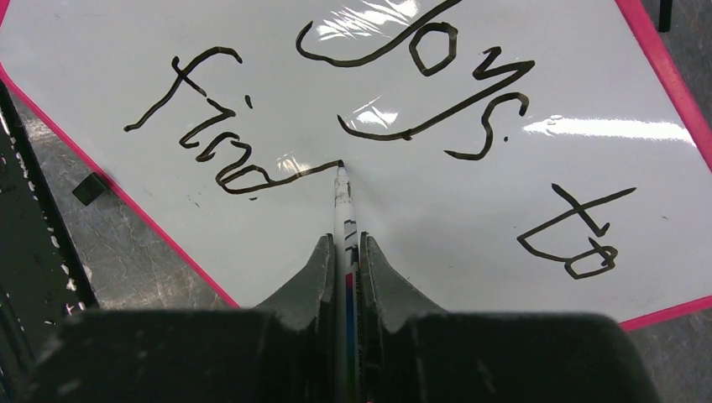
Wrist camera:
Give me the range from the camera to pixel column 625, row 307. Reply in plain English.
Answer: From the lens, pixel column 625, row 307 is about 18.4 cm away.
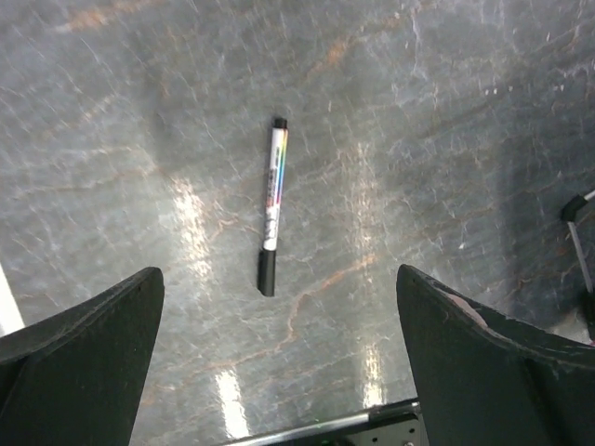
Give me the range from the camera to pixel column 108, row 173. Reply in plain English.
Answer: From the lens, pixel column 108, row 173 is about 28.2 cm away.
